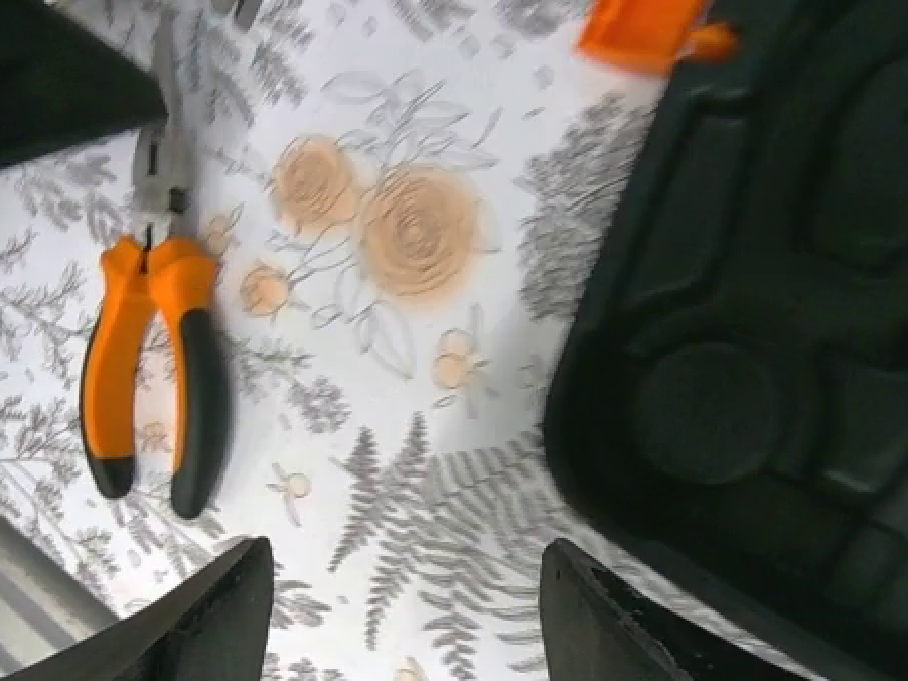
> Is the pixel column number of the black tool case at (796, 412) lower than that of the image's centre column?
no
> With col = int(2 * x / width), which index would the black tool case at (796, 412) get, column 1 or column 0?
column 1
